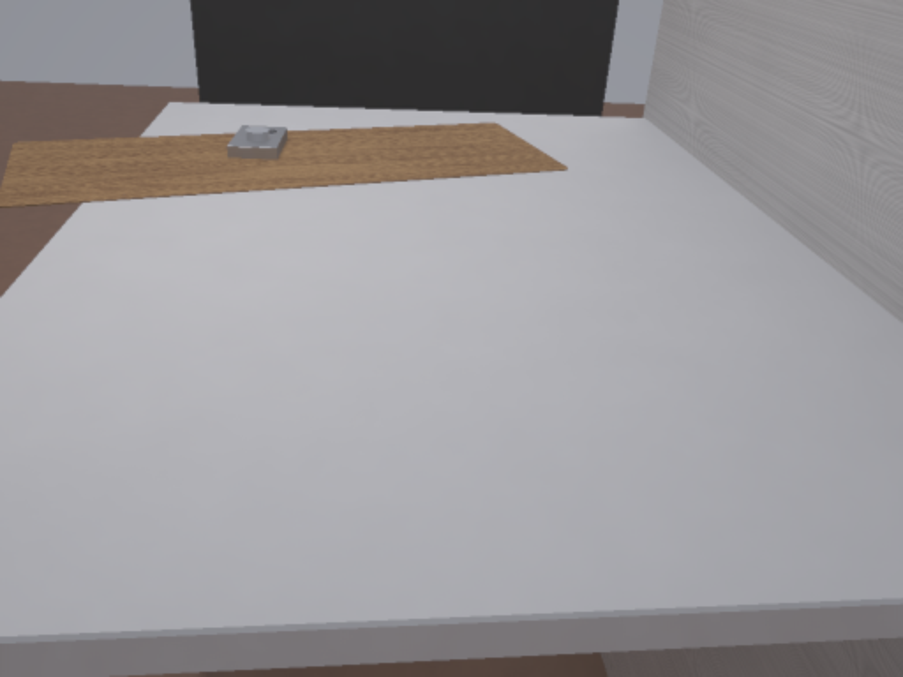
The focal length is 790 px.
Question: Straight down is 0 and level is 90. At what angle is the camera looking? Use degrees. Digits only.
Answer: 61

